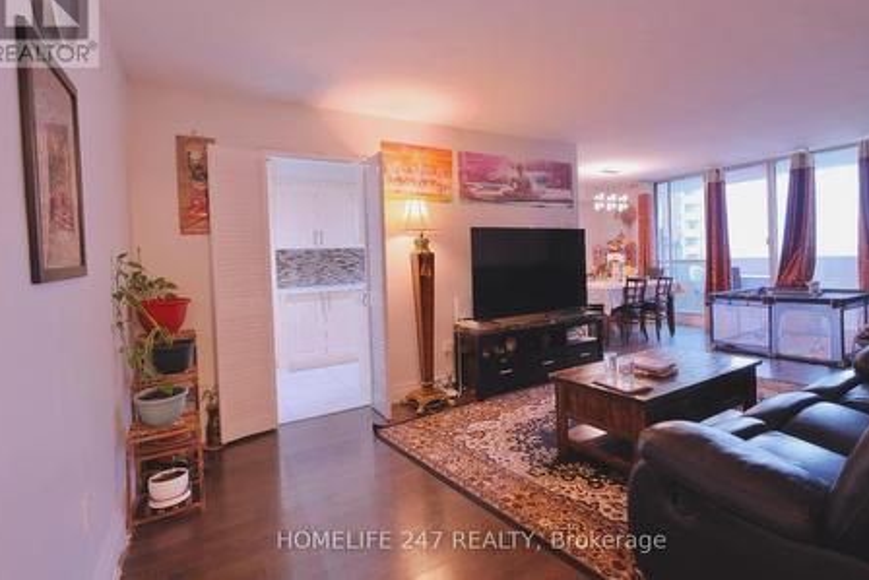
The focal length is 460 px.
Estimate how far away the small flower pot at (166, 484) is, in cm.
230.7
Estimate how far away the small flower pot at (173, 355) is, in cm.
243.9
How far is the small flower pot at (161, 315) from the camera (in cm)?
261.3
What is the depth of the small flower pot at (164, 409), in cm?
229.9
